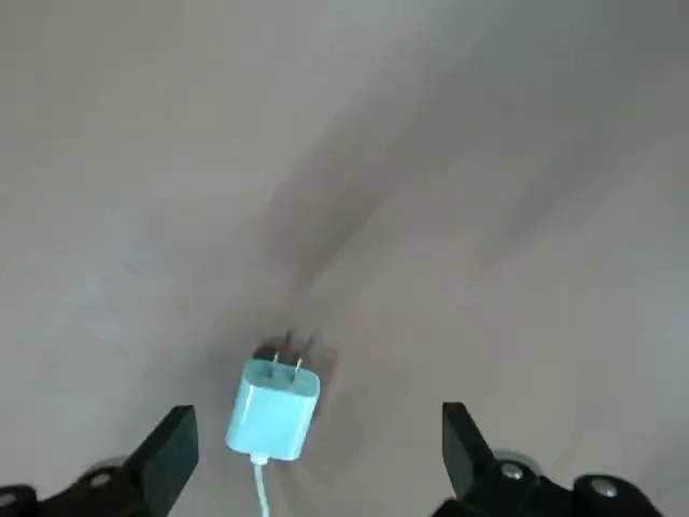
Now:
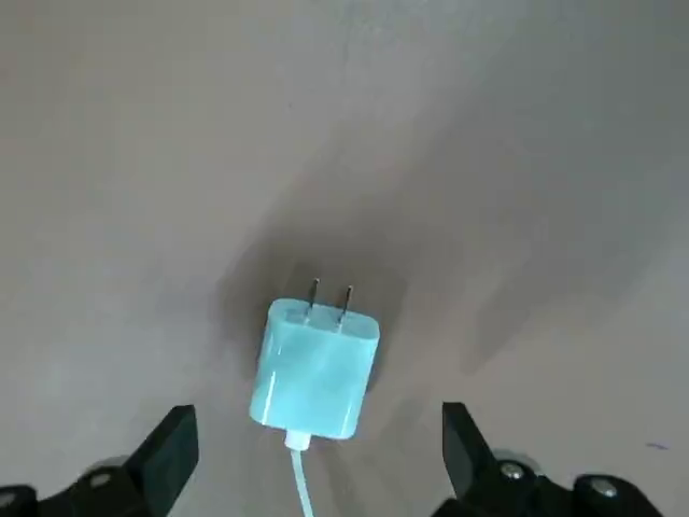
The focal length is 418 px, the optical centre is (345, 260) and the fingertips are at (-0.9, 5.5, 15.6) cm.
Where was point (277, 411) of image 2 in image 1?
[245, 441]
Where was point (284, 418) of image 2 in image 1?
[251, 447]
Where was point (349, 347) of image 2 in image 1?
[296, 402]
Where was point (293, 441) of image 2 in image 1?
[256, 461]
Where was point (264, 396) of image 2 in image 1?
[237, 428]
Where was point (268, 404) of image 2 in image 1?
[240, 437]
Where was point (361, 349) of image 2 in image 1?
[304, 403]
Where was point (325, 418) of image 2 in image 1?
[279, 446]
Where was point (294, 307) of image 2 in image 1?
[260, 369]
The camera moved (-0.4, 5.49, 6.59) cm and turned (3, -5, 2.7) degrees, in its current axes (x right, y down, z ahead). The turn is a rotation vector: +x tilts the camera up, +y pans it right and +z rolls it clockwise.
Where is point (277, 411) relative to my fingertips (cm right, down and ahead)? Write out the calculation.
Same point in image 1: (245, 441)
Lens distortion: small
With the camera's turn undone = (245, 441) rotated by (-3, 5, -2.7) degrees = (290, 468)
Shift in y = 468 - 411 = 57 px
Pixels from centre = 468 - 260 = 208 px
Depth = (focal length × move down - pixels from centre × move ahead) / shift = (418 × 5.49 - 208 × 6.59) / 57 = (2294.82 - 1370.72) / 57 = 924.1 / 57 = 16.2 cm
Right of the camera = (x - centre x) × depth / focal length = (277 - 345) × 16.2 / 418 = -2.6 cm
Down from the camera = (y - centre y) × depth / focal length = (411 - 260) × 16.2 / 418 = 5.9 cm
From the fingertips = (right, down, depth) - fingertips = (-2.6, 5.9, 16.2) - (-0.9, 5.5, 15.6) = (-1.7, 0.4, 0.6) cm
Between the fingers? yes
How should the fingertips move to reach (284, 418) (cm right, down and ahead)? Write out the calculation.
Same point in image 1: (251, 447)
Lens distortion: small
With the camera's turn undone = (251, 447) rotated by (-3, 5, -2.7) degrees = (296, 474)
Shift in y = 474 - 418 = 56 px
Pixels from centre = 474 - 260 = 214 px
Depth = (focal length × move down - pixels from centre × move ahead) / shift = (418 × 5.49 - 214 × 6.59) / 56 = (2294.82 - 1410.26) / 56 = 884.56 / 56 = 15.8 cm
Right of the camera = (x - centre x) × depth / focal length = (284 - 345) × 15.8 / 418 = -2.3 cm
Down from the camera = (y - centre y) × depth / focal length = (418 - 260) × 15.8 / 418 = 6.0 cm
From the fingertips = (right, down, depth) - fingertips = (-2.3, 6.0, 15.8) - (-0.9, 5.5, 15.6) = (-1.4, 0.5, 0.2) cm
Between the fingers? yes
